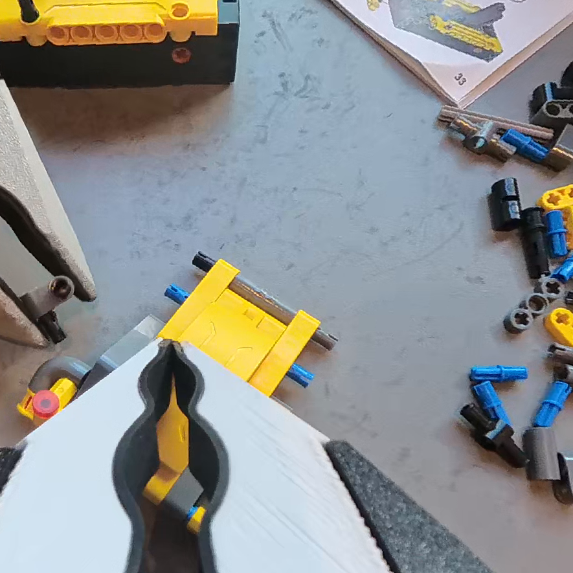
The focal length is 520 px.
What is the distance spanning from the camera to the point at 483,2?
252mm

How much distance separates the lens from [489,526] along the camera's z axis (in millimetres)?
164

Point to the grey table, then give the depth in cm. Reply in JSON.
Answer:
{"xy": [297, 184], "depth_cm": 20.7}

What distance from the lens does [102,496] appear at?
75 mm

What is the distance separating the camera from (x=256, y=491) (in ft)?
0.269

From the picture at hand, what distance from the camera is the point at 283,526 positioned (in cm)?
7.5

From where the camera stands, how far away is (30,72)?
0.200 metres

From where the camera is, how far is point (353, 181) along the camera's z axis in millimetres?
211

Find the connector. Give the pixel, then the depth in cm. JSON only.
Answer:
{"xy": [52, 294], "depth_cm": 14.5}
